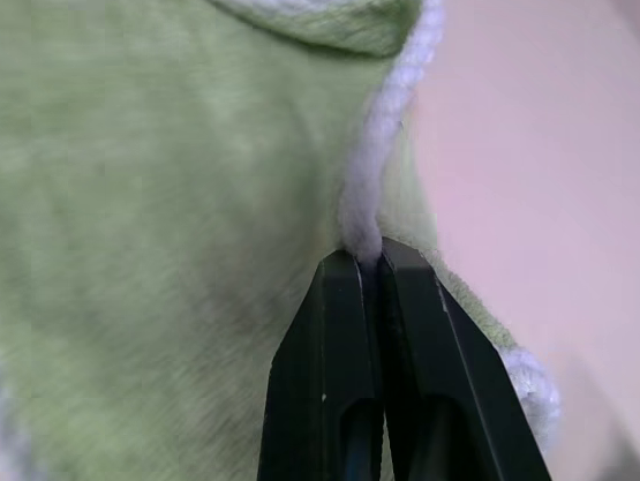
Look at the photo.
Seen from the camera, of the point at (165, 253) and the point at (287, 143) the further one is the point at (287, 143).
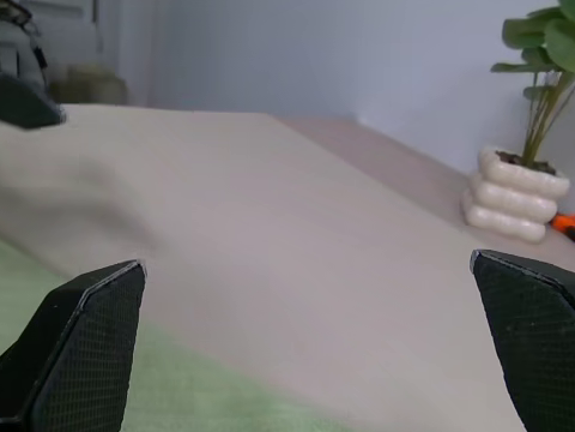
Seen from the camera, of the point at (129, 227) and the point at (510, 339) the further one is the point at (129, 227).
